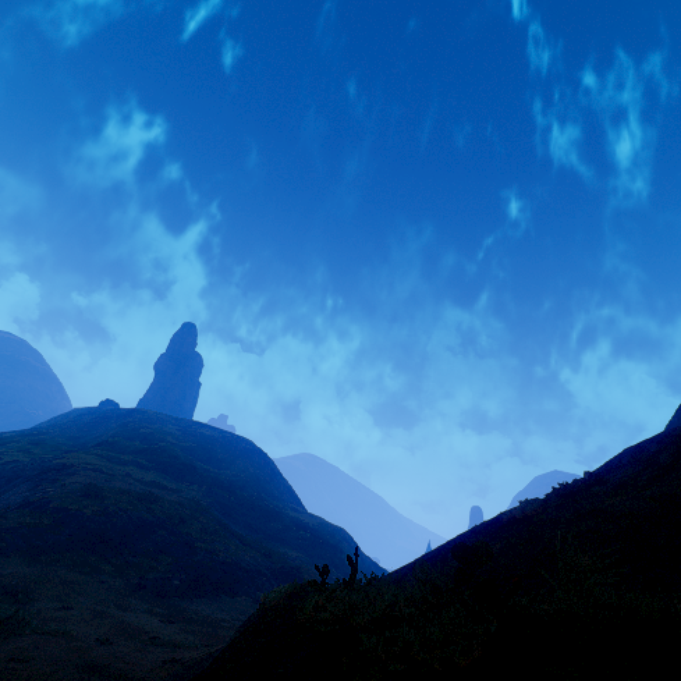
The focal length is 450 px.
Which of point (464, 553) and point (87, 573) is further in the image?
point (87, 573)

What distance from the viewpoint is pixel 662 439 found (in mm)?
11286

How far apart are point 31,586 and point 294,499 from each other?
185ft

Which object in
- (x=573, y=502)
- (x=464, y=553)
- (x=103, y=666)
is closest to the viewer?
(x=464, y=553)

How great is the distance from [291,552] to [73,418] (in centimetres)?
5162

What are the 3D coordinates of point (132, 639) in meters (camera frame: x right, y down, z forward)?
(-6.67, 9.65, 13.74)

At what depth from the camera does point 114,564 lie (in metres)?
25.3

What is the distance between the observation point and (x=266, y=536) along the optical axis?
52.7 metres

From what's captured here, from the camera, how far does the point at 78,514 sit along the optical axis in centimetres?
2857

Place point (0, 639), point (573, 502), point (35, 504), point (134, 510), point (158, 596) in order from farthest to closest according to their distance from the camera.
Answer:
1. point (134, 510)
2. point (35, 504)
3. point (158, 596)
4. point (0, 639)
5. point (573, 502)

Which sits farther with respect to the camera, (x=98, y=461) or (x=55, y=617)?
(x=98, y=461)

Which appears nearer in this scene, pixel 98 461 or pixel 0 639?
pixel 0 639

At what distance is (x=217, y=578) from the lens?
29.4 meters

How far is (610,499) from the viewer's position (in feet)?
23.9

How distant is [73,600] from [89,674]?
11.5m

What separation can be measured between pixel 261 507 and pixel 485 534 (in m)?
54.8

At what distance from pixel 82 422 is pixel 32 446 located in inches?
647

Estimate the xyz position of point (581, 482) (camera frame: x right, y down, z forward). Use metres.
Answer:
(4.76, 2.83, 8.54)

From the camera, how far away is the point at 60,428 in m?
71.5

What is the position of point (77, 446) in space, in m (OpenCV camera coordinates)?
(-36.44, 14.84, 61.36)

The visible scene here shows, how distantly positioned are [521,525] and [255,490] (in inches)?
2374

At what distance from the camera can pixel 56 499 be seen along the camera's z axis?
3056 centimetres

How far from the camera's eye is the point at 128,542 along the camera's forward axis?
28479mm
